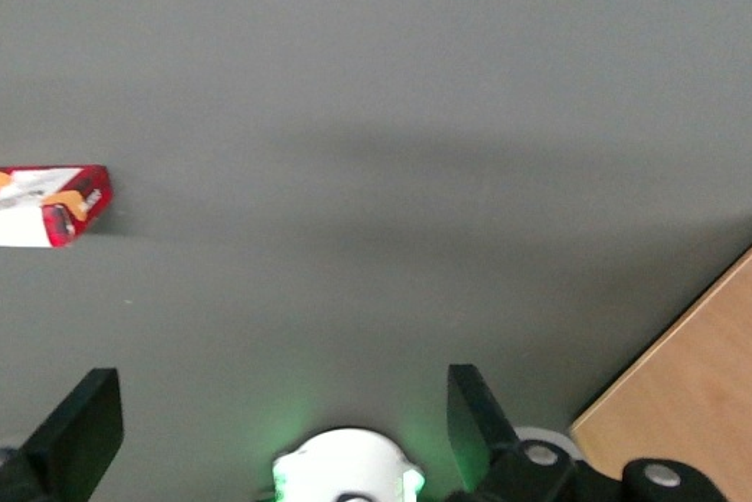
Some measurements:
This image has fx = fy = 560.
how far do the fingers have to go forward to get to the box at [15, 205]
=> 343 mm from the fingertips.
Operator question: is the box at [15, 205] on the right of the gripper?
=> Nope
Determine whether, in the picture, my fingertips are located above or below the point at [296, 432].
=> In the picture, the fingertips are above the point at [296, 432].
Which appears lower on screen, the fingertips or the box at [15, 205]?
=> The fingertips are lower in the picture.
